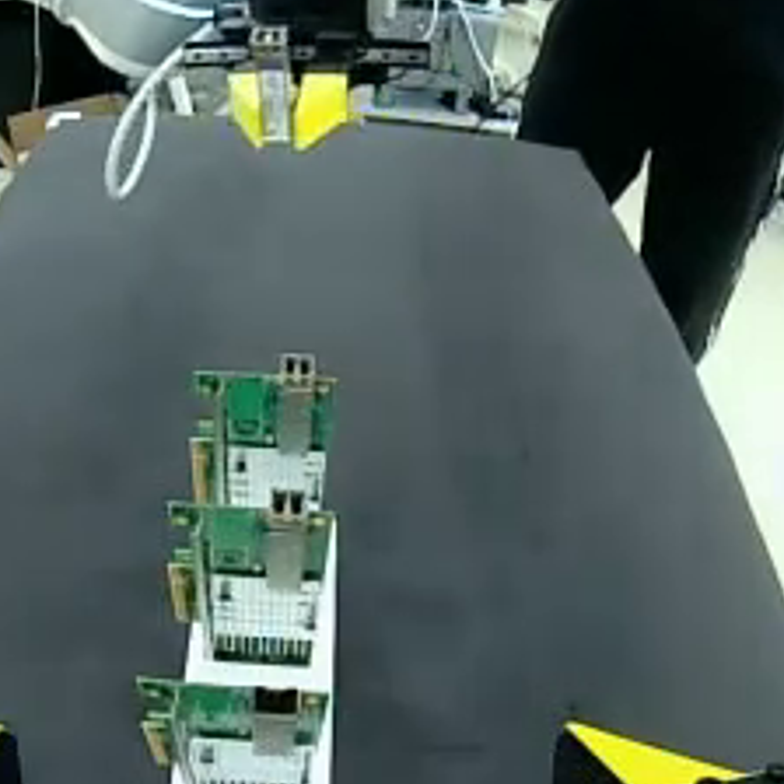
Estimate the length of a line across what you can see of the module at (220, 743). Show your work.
Actual size ≈ 6.6 cm
Edge pixels: (147, 738), (312, 751)
Size in the image = √((312 − 147)² + (751 − 738)²) = 166 px
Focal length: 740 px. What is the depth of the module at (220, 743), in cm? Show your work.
Distance = focal length × actual size ÷ size in the image = 740 × 6.6 ÷ 166 = 29.4 cm
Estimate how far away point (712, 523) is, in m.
0.464
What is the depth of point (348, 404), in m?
0.526
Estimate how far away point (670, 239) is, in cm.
106.3
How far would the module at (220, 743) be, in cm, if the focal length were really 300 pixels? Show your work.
Distance = focal length × actual size ÷ size in the image = 300 × 6.6 ÷ 166 = 11.9 cm
